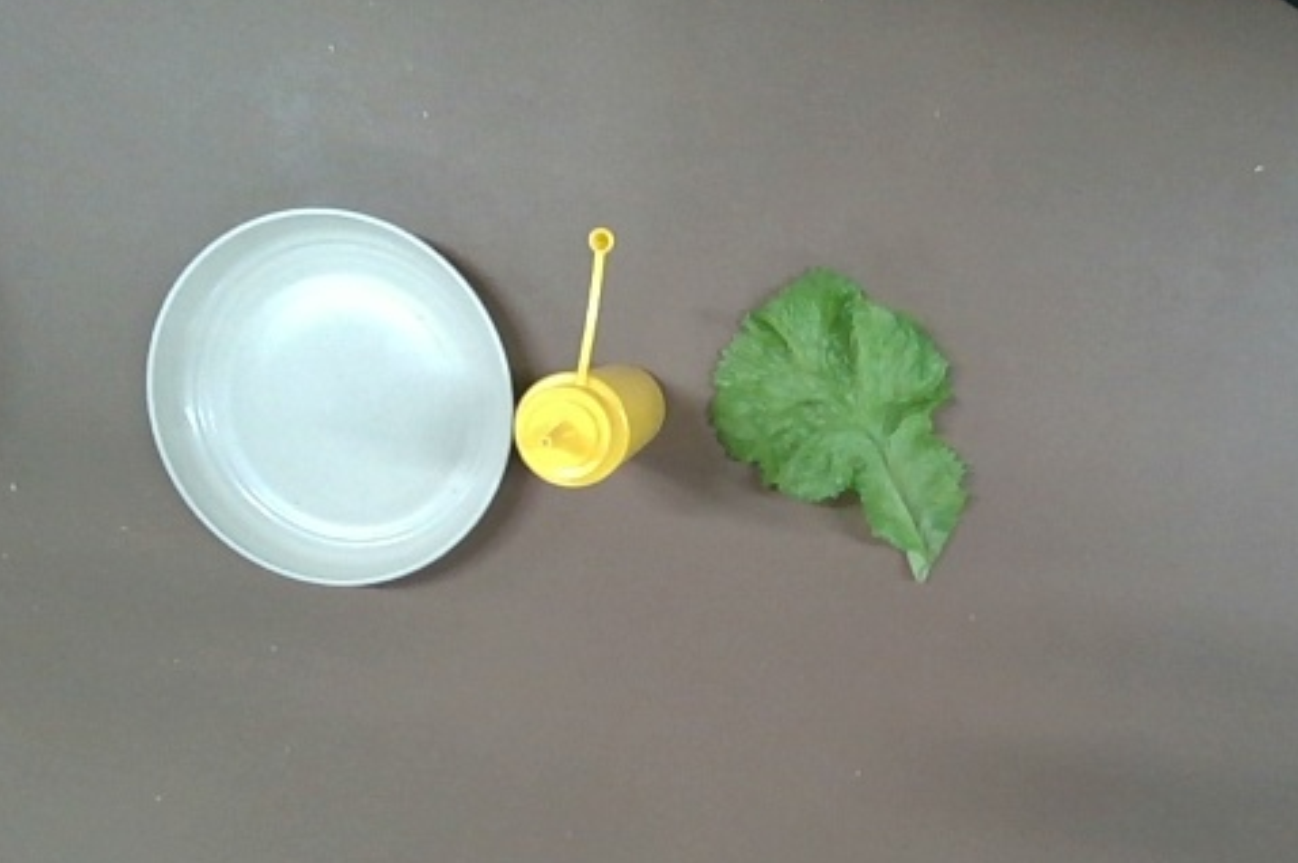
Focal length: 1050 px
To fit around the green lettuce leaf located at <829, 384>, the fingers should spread 143 mm.
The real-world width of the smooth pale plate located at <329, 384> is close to 199 mm.
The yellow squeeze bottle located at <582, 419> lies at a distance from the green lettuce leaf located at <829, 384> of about 173 mm.
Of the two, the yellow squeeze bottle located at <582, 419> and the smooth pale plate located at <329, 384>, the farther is the smooth pale plate.
